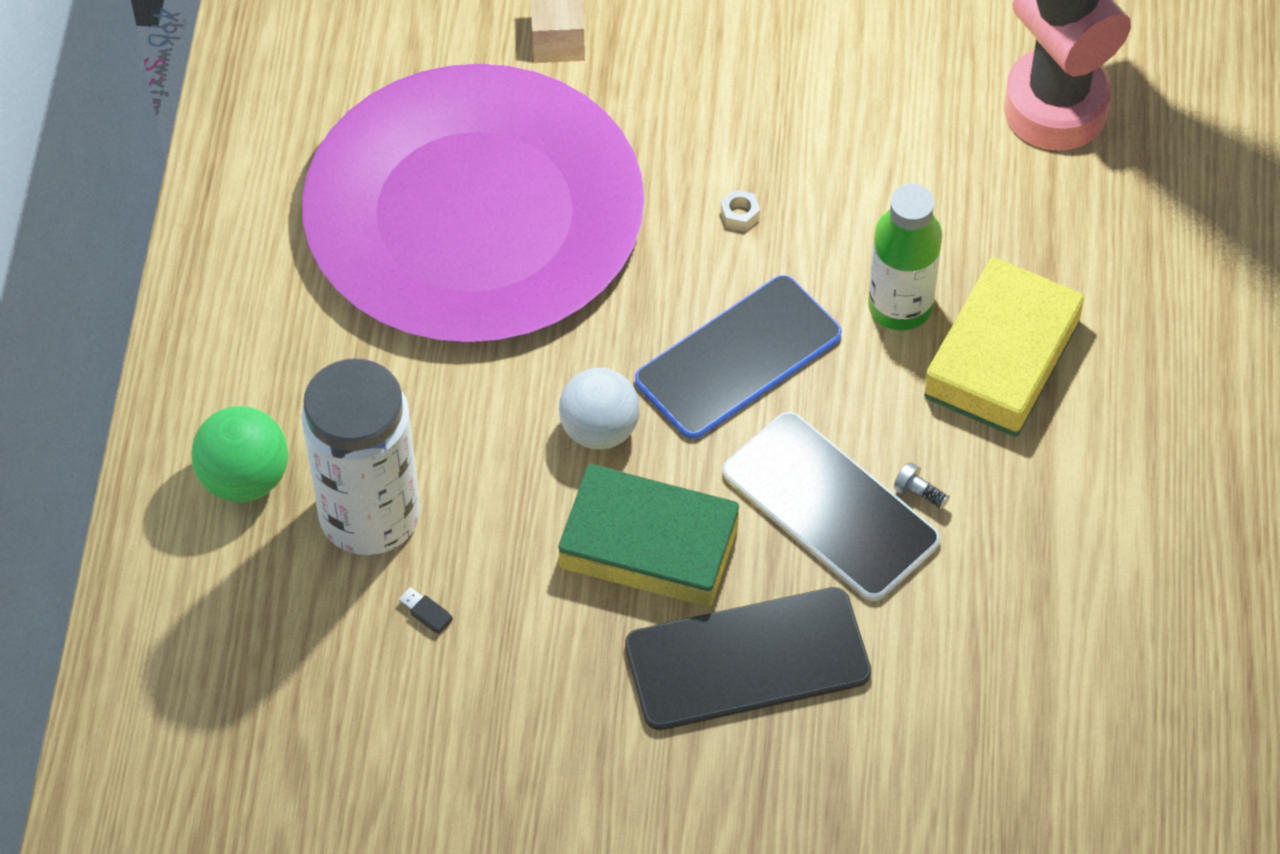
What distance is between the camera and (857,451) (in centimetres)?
224.8

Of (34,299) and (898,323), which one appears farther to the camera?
(34,299)

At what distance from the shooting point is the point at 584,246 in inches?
91.71

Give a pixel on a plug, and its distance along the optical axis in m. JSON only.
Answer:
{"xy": [426, 611], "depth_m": 2.173}

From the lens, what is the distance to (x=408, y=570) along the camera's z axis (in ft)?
7.214

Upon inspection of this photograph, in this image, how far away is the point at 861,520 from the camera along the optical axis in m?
2.209

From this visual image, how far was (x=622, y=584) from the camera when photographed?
2.190 meters

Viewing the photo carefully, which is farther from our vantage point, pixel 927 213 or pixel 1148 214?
pixel 1148 214

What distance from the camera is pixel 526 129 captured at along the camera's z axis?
94.05 inches

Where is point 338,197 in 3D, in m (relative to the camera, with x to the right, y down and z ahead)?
(-0.221, -0.169, 2.350)

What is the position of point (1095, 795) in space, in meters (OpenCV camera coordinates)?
(0.300, 0.243, 2.107)

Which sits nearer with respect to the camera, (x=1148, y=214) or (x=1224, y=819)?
(x=1224, y=819)

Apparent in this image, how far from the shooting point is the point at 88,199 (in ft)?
9.342

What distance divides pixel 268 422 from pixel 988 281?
521 mm

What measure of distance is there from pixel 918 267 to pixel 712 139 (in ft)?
0.770

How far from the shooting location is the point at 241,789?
2.112 m

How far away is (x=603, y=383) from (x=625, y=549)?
0.120 m

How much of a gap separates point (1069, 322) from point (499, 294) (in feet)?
1.342

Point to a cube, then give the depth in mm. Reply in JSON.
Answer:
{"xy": [558, 31], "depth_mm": 2400}
